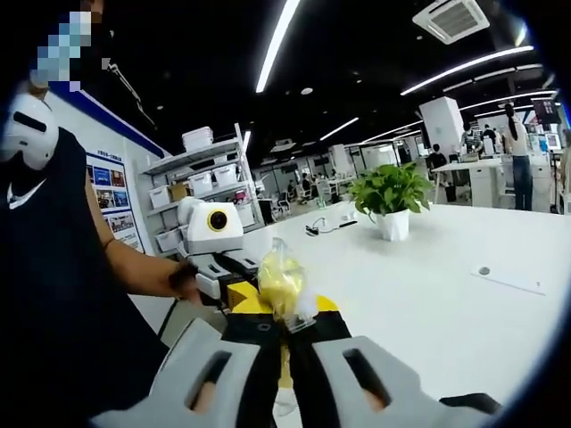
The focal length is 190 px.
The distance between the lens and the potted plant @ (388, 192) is 61 cm.
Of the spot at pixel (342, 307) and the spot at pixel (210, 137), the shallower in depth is the spot at pixel (342, 307).
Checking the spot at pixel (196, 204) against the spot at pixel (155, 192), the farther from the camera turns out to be the spot at pixel (155, 192).
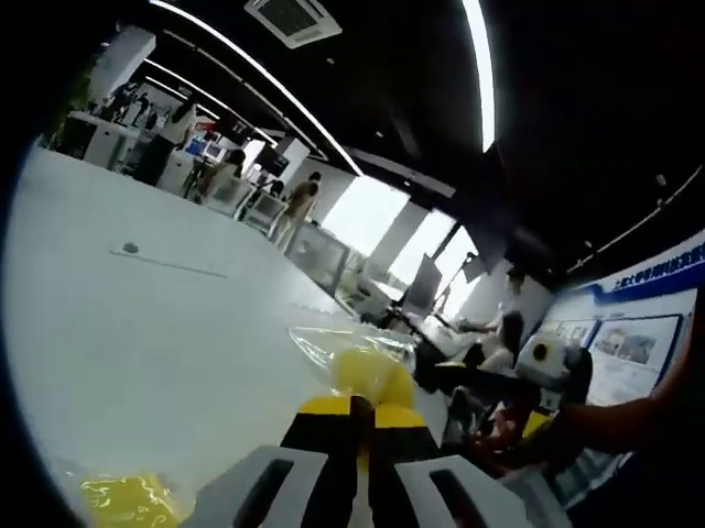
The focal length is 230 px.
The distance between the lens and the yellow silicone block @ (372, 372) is 12 cm.
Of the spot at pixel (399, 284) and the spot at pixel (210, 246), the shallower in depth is the spot at pixel (210, 246).
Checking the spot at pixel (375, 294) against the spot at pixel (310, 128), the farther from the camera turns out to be the spot at pixel (310, 128).
